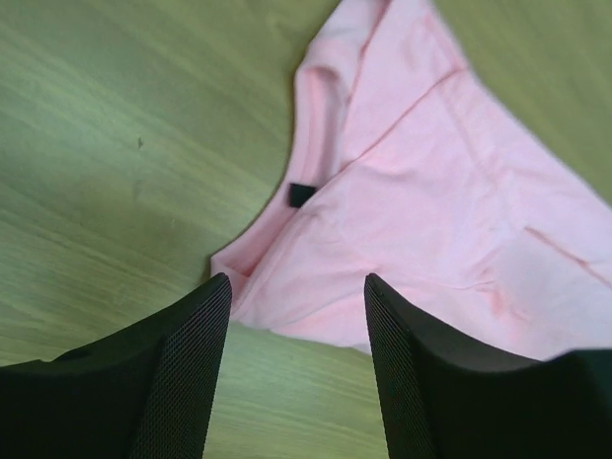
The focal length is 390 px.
> depth of the spot at (185, 212)
227 mm
> checking depth order, the spot at (512, 56) or the spot at (107, 279) nearer the camera?
the spot at (107, 279)
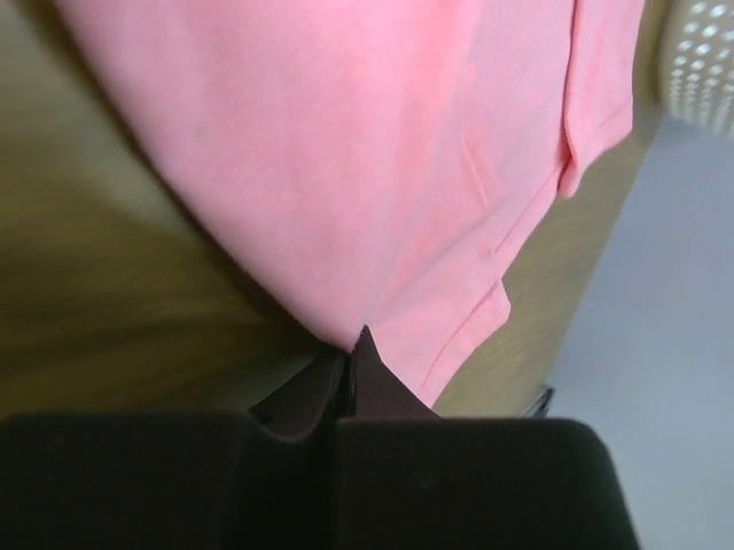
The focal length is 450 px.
> depth of the spot at (364, 362)
109 mm
> checking depth order, the spot at (564, 52) or the spot at (440, 163) nearer the camera?
the spot at (440, 163)
